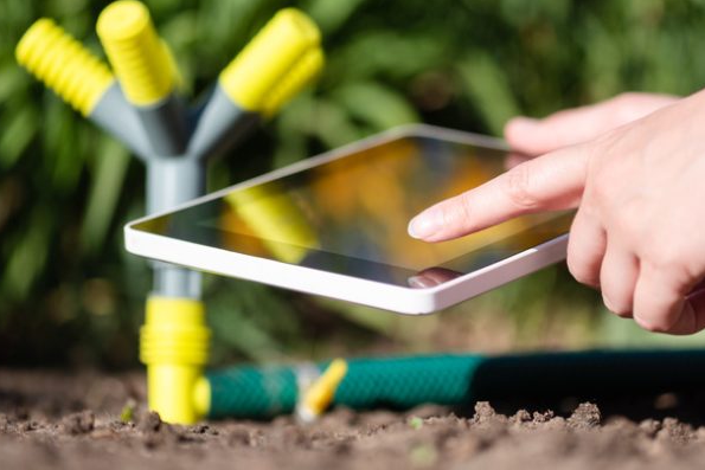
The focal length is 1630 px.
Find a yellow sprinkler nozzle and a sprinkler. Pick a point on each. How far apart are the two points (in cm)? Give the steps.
Yellow sprinkler nozzle: at (136, 52), depth ≈ 64.5 cm
Sprinkler: at (173, 152), depth ≈ 68.8 cm
Gap in the image plane ≈ 3.9 cm
Depth gap = 68.8 - 64.5 = 4.3 cm
Straight-line distance = sqrt(gap in the image plane^2 + depth gap^2) = sqrt(3.9^2 + 4.3^2) = 5.8 cm
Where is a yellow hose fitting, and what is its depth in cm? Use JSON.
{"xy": [175, 358], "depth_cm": 67.0}
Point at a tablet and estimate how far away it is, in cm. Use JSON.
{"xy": [359, 225], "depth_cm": 67.3}
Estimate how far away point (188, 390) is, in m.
0.683
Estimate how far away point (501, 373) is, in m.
0.757
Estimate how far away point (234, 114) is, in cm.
69.1
